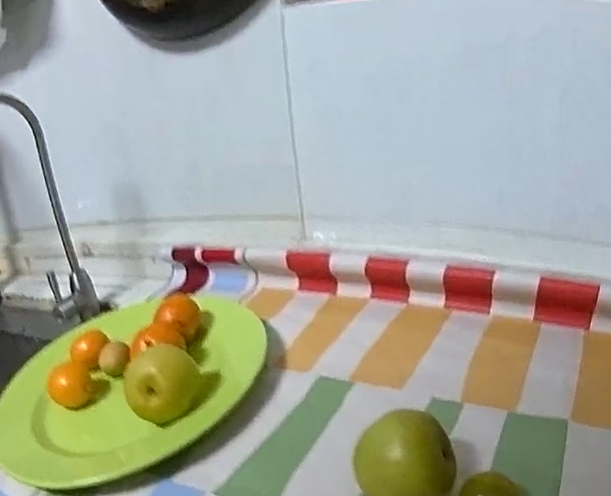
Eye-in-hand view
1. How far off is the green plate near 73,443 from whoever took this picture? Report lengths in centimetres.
32.0 cm
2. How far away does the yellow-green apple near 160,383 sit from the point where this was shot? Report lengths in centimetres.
30.3 cm
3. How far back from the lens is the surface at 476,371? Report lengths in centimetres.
32.5 cm
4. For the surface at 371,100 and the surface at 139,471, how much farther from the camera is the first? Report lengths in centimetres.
11.4 cm
